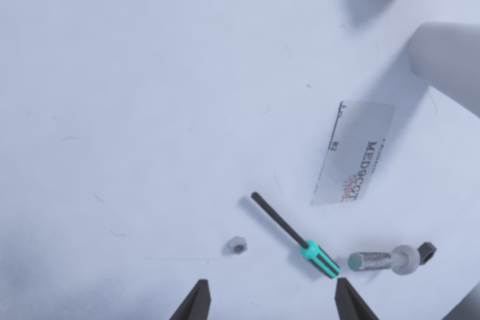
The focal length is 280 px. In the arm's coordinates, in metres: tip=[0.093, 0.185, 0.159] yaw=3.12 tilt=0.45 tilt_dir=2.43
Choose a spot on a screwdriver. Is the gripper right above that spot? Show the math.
Screwdriver: at (306, 247)
Going straight down, the gripper lands at: (222, 176)
Gap right in the picture ≈ 0.058 m
Gap up in the picture ≈ -0.079 m
Picture right, in the arm's axes = (cos(yaw), sin(yaw)) = (cos(3.12), sin(3.12)) = (-1.000, 0.022)
Picture up, in the arm's axes = (-sin(yaw), cos(yaw)) = (-0.022, -1.000)
Move = gap right × picture right + gap up × picture up = 0.058 × (-1.000, 0.022) + (-0.079) × (-0.022, -1.000) = (-0.056, 0.080) m
Target = tip + move = (0.093, 0.185) + (-0.056, 0.080) = (0.037, 0.265) m
Distance to move = √((-0.056)² + 0.080²) = 0.098 m
Lined up (within 0.02 m)? 0.098 ≥ 0.02, so no
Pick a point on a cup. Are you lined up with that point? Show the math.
Cup: at (476, 66)
Going straight down, the gripper lands at: (222, 176)
Gap right in the picture ≈ 0.131 m
Gap up in the picture ≈ 0.077 m
Picture right, in the arm's axes = (cos(yaw), sin(yaw)) = (cos(3.12), sin(3.12)) = (-1.000, 0.022)
Picture up, in the arm's axes = (-sin(yaw), cos(yaw)) = (-0.022, -1.000)
Move = gap right × picture right + gap up × picture up = 0.131 × (-1.000, 0.022) + 0.077 × (-0.022, -1.000) = (-0.133, -0.074) m
Target = tip + move = (0.093, 0.185) + (-0.133, -0.074) = (-0.040, 0.111) m
Distance to move = √((-0.133)² + (-0.074)²) = 0.152 m
Lined up (within 0.02 m)? 0.152 ≥ 0.02, so no
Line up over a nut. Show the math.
Nut: at (238, 248)
Going straight down, the gripper lands at: (222, 176)
Gap right in the picture ≈ 0.003 m
Gap up in the picture ≈ -0.066 m
Picture right, in the arm's axes = (cos(yaw), sin(yaw)) = (cos(3.12), sin(3.12)) = (-1.000, 0.022)
Picture up, in the arm's axes = (-sin(yaw), cos(yaw)) = (-0.022, -1.000)
Move = gap right × picture right + gap up × picture up = 0.003 × (-1.000, 0.022) + (-0.066) × (-0.022, -1.000) = (-0.002, 0.066) m
Target = tip + move = (0.093, 0.185) + (-0.002, 0.066) = (0.091, 0.251) m
Distance to move = √((-0.002)² + 0.066²) = 0.066 m
Lined up before moving (within 0.02 m)? 0.066 ≥ 0.02, so no
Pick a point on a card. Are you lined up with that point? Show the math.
Card: at (352, 151)
Going straight down, the gripper lands at: (222, 176)
Gap right in the picture ≈ 0.096 m
Gap up in the picture ≈ -0.002 m
Picture right, in the arm's axes = (cos(yaw), sin(yaw)) = (cos(3.12), sin(3.12)) = (-1.000, 0.022)
Picture up, in the arm's axes = (-sin(yaw), cos(yaw)) = (-0.022, -1.000)
Move = gap right × picture right + gap up × picture up = 0.096 × (-1.000, 0.022) + (-0.002) × (-0.022, -1.000) = (-0.096, 0.004) m
Target = tip + move = (0.093, 0.185) + (-0.096, 0.004) = (-0.003, 0.189) m
Distance to move = √((-0.096)² + 0.004²) = 0.096 m
Lined up (within 0.02 m)? 0.096 ≥ 0.02, so no
